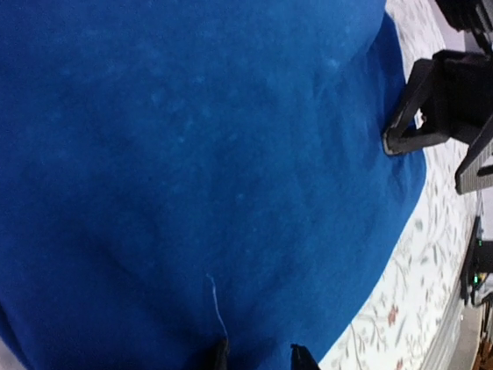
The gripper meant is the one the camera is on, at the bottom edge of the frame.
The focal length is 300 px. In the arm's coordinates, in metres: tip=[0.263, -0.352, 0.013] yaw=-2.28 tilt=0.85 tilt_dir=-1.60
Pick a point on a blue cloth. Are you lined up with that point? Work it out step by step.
Blue cloth: pixel (177, 148)
Where the gripper would land if lowered straight down: (244, 351)
Error right in the picture ≈ -0.026 m
Error up in the picture ≈ 0.069 m
Picture right, in the arm's axes = (cos(yaw), sin(yaw)) = (cos(-2.28), sin(-2.28)) = (-0.651, -0.759)
Picture up, in the arm's axes = (-sin(yaw), cos(yaw)) = (0.759, -0.651)
Move = error right · picture right + error up · picture up = -0.026 · (-0.651, -0.759) + 0.069 · (0.759, -0.651) = (0.069, -0.025) m
Target = tip + move = (0.263, -0.352) + (0.069, -0.025) = (0.332, -0.377) m
Length of the move = √(0.069² + (-0.025)²) = 0.073 m
Lined up (within 0.02 m)? 0.073 ≥ 0.02, so no
